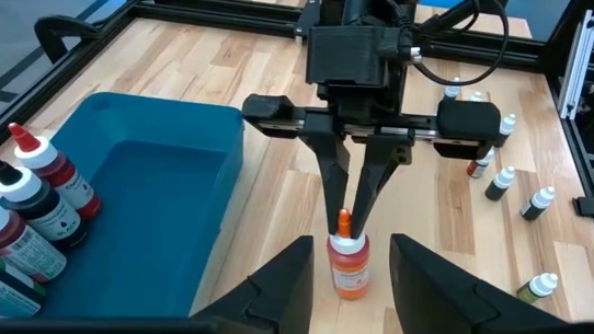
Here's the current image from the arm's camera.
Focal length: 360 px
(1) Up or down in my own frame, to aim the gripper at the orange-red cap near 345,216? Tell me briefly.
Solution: It's down in the gripper's frame.
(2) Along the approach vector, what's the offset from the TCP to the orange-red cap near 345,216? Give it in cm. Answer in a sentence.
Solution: The approach depth from the fingertips to the orange-red cap near 345,216 is about 14.5 cm.
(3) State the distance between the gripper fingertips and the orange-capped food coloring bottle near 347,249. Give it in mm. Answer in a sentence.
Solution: The gap from the gripper tips to the orange-capped food coloring bottle near 347,249 is around 162 mm.
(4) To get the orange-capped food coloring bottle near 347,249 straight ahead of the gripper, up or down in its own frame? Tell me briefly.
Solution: Shift down.
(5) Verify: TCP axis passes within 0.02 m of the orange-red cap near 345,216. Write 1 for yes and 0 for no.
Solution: 0
